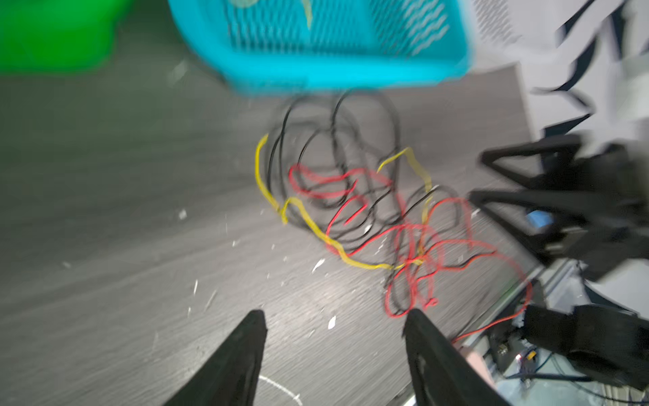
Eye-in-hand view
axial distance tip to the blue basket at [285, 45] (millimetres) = 219
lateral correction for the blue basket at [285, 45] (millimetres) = 48 to the left
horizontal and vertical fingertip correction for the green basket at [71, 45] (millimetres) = 148 to the left, 101 up
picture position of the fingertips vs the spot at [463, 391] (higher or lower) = higher
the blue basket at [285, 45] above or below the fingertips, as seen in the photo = above
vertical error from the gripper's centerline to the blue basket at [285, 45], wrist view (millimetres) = 112 up
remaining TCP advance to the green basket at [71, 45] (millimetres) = 89
